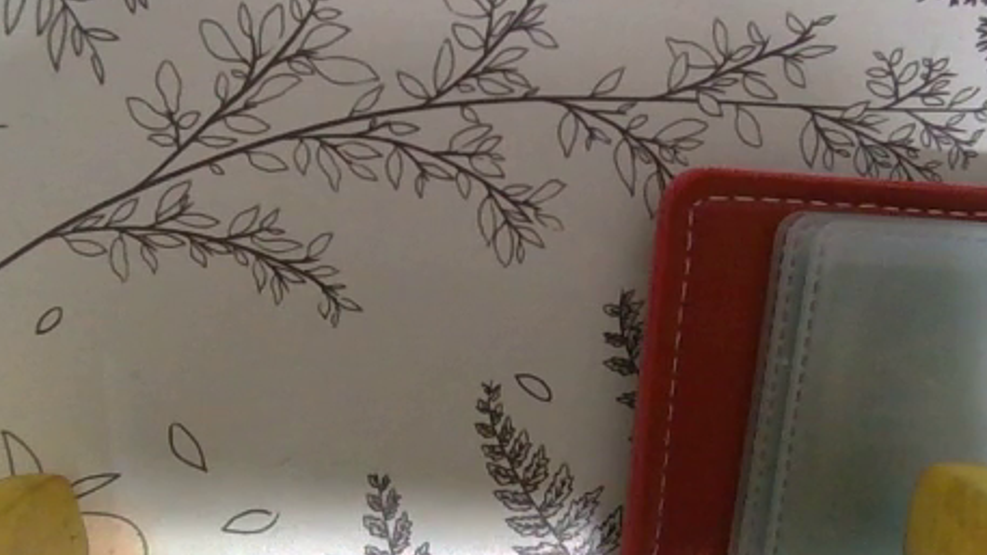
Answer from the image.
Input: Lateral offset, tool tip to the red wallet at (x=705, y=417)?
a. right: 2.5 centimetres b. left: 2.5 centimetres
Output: a
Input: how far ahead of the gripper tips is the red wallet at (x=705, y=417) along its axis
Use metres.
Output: 0.011 metres
